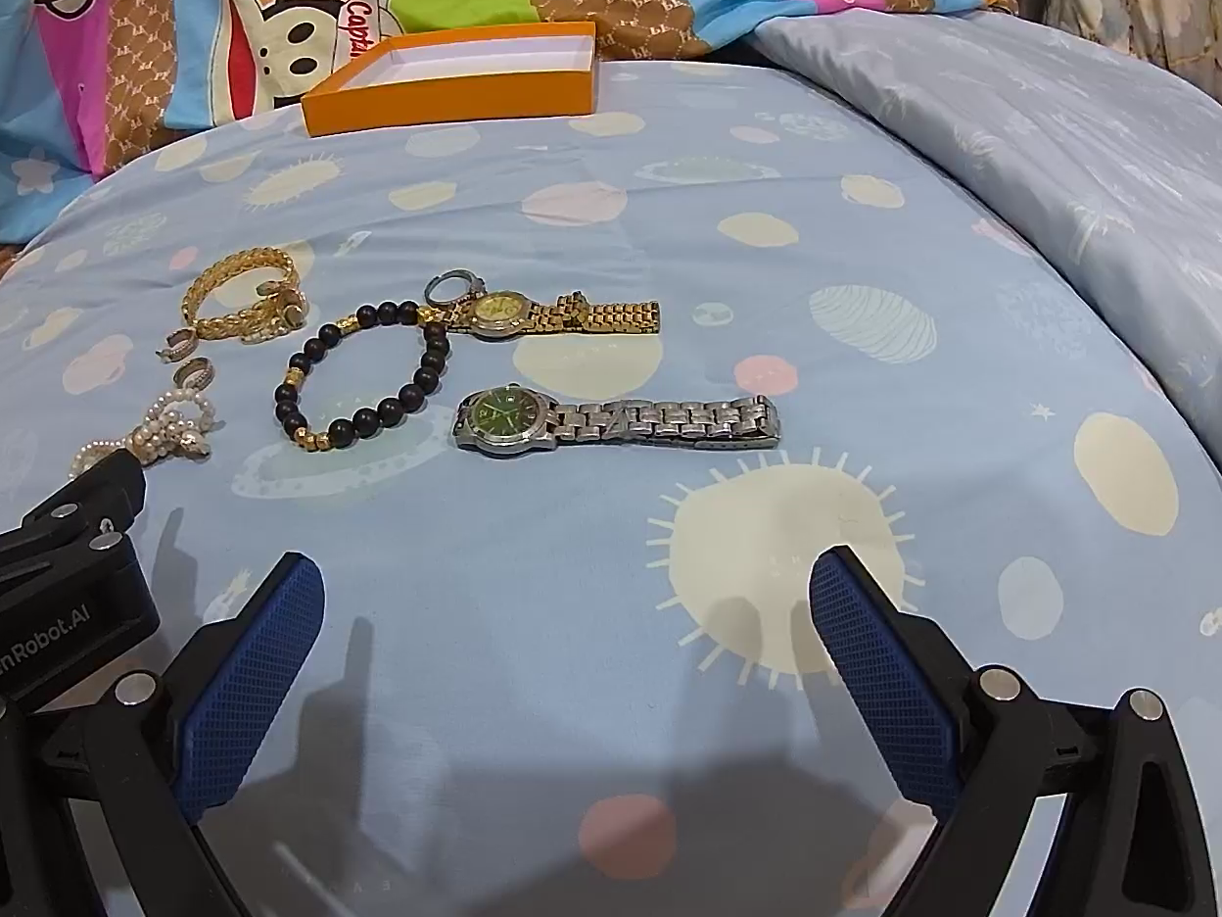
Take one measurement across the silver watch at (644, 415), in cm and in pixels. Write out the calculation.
Real size ≈ 9.3 cm
Edges: (454, 421), (777, 411)
Apparent size = √((777 − 454)² + (421 − 411)²) = 323 px
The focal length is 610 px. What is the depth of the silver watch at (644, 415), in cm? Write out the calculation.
Depth = focal length × real size / apparent size = 610 × 9.3 / 323 = 17.6 cm
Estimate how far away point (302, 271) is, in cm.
24.9
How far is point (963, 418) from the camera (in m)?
0.16
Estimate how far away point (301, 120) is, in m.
0.42
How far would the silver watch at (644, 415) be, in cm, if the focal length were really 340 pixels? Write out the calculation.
Depth = focal length × real size / apparent size = 340 × 9.3 / 323 = 9.8 cm
